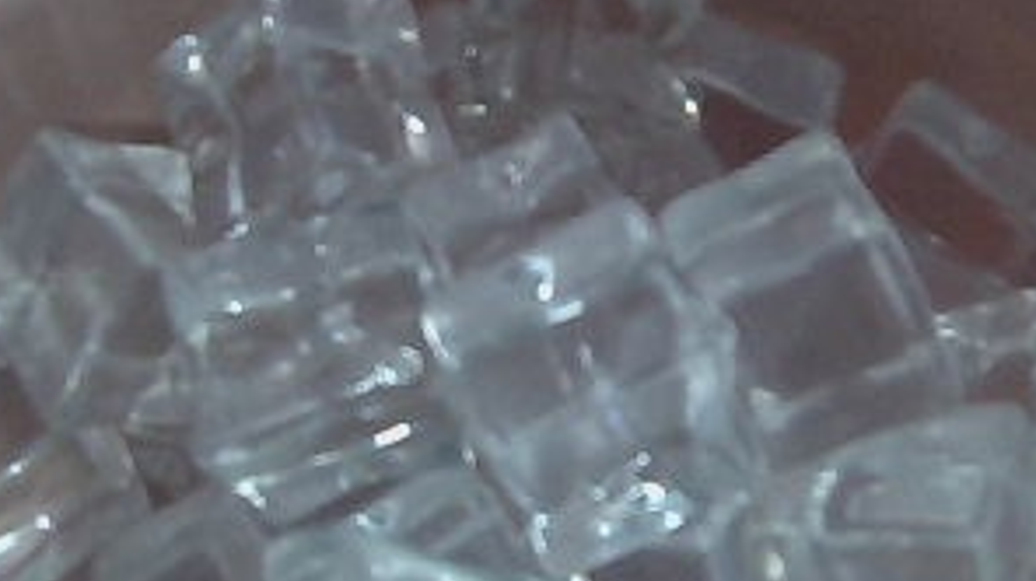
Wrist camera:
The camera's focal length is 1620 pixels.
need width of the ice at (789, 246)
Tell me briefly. roughly 1.8 centimetres
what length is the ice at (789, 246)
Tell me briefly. 2.8 centimetres, roughly.
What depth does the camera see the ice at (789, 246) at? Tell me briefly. Around 15.2 centimetres.
